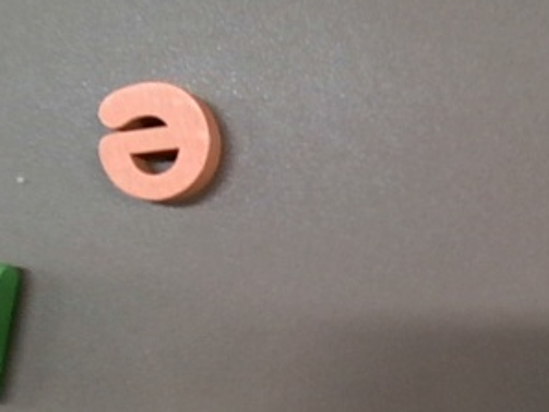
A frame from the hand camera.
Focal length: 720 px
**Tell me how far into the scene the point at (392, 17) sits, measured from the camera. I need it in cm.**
Approximately 15.5 cm

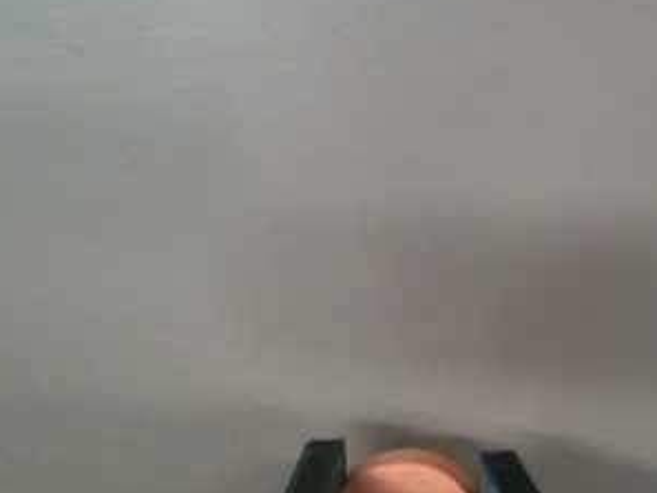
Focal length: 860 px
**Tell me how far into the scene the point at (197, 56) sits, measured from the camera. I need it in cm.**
Approximately 18.2 cm

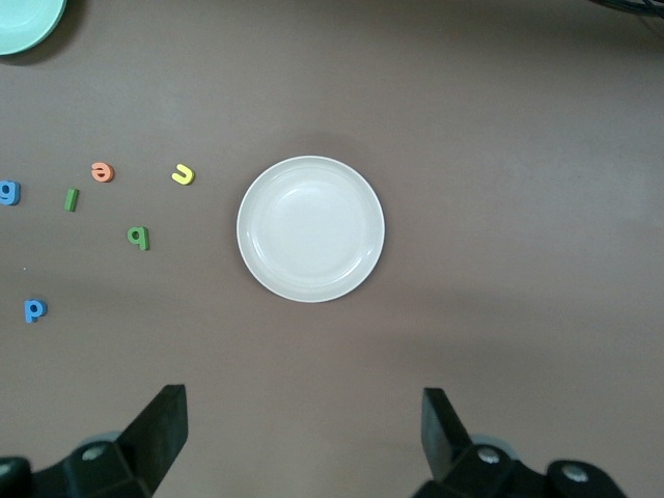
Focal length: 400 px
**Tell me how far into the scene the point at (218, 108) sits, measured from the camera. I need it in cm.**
Approximately 53.9 cm

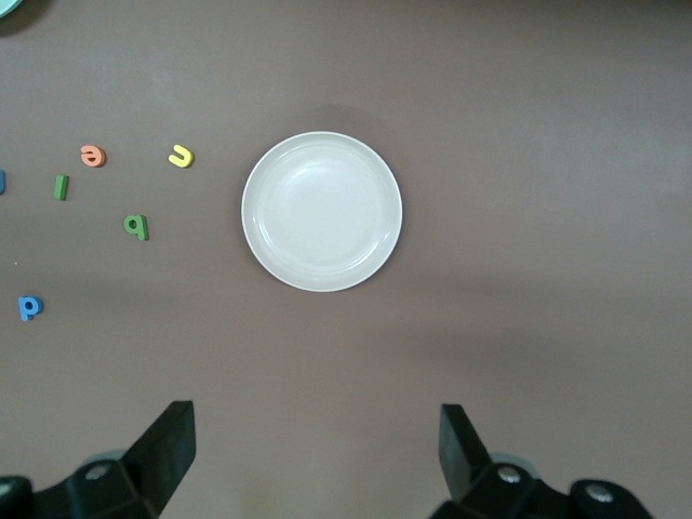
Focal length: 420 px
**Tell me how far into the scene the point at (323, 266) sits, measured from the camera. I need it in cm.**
Approximately 55.0 cm

